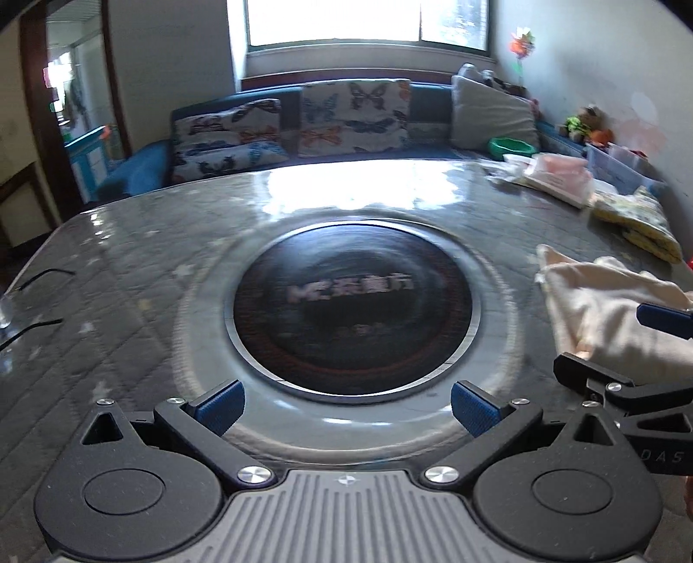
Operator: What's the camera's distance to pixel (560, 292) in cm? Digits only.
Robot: 25.1
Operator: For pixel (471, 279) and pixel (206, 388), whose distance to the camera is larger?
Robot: pixel (471, 279)
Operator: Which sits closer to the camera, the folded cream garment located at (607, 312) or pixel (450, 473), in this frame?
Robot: pixel (450, 473)
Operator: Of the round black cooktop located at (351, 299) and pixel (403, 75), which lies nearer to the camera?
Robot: round black cooktop located at (351, 299)
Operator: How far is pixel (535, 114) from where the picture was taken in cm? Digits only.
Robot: 165.2
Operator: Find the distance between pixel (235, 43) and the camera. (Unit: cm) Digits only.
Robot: 141.6
